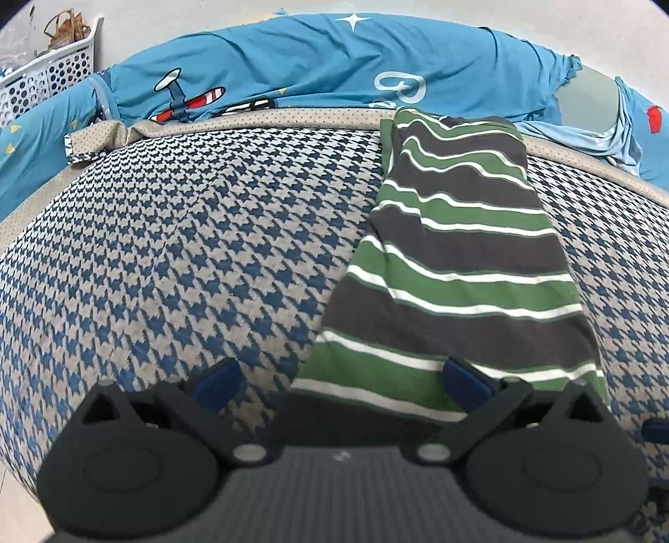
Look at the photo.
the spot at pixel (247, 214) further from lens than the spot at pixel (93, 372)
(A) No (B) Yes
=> (B) Yes
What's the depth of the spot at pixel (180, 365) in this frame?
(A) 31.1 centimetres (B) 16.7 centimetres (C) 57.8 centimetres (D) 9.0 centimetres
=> (B) 16.7 centimetres
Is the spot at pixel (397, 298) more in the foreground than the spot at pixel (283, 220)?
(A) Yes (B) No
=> (A) Yes
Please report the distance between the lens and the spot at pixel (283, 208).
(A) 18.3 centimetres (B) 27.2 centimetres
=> (B) 27.2 centimetres
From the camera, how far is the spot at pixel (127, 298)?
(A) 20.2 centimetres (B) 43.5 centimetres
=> (A) 20.2 centimetres
